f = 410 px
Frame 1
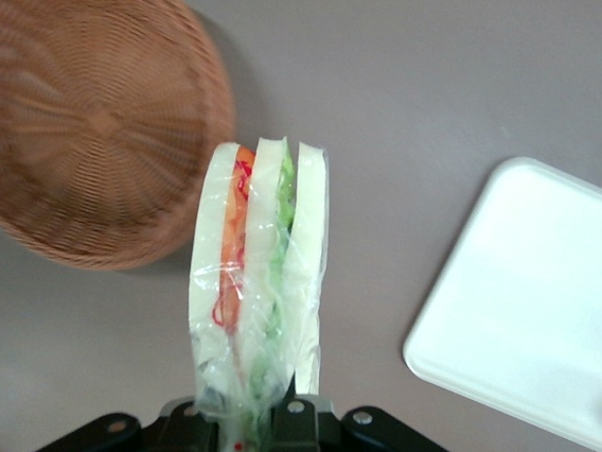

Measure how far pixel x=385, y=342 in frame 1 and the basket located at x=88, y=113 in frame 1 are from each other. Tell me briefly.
41.0 centimetres or so.
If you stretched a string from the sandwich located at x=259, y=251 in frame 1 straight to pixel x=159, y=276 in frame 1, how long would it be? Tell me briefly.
It comes to 38.5 centimetres.
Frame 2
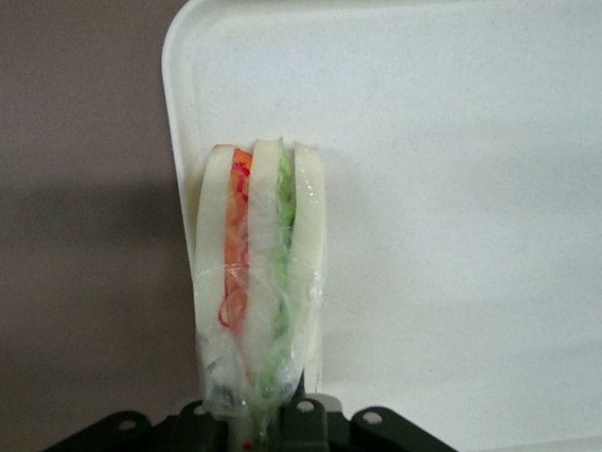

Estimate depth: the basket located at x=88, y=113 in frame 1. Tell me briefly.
I'd estimate 43.6 centimetres.
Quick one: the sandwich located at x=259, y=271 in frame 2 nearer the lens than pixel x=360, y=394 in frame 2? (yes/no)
yes
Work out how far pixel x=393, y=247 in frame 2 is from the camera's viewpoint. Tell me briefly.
Maybe 20.6 centimetres.
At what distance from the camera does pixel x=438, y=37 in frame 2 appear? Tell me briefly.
The depth is 19.1 centimetres.
